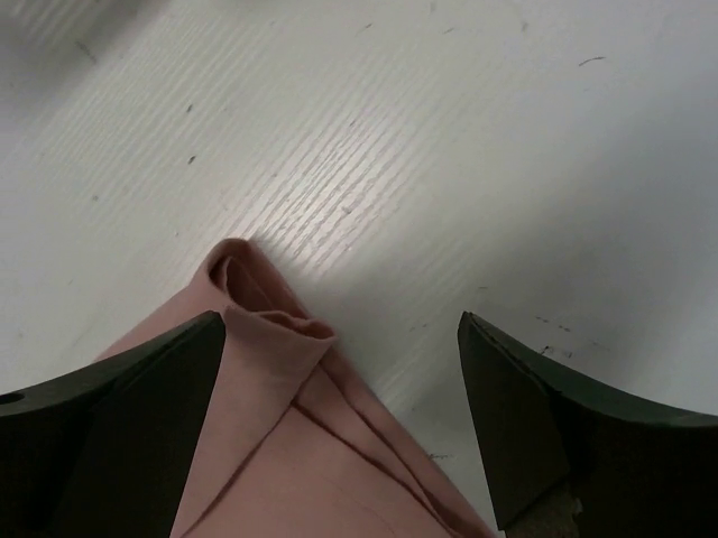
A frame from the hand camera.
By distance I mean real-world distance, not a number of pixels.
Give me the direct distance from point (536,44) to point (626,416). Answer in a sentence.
distance from point (536,44) to point (626,416) is roughly 157 mm
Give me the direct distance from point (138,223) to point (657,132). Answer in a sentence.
distance from point (138,223) to point (657,132) is roughly 223 mm
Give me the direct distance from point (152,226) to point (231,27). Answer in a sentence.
distance from point (152,226) to point (231,27) is roughly 95 mm
